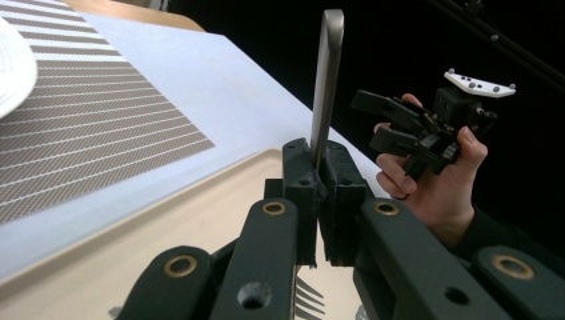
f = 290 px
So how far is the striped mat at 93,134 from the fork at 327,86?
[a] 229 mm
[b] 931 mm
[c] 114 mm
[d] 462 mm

[a] 229 mm

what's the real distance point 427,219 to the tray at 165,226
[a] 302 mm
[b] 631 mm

[a] 302 mm

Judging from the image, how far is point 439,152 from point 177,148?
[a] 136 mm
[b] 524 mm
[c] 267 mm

[c] 267 mm

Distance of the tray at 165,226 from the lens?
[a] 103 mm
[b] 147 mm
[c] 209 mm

[c] 209 mm

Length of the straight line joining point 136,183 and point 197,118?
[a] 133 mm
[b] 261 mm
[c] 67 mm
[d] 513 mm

[a] 133 mm

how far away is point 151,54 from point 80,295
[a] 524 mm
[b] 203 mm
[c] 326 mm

[c] 326 mm

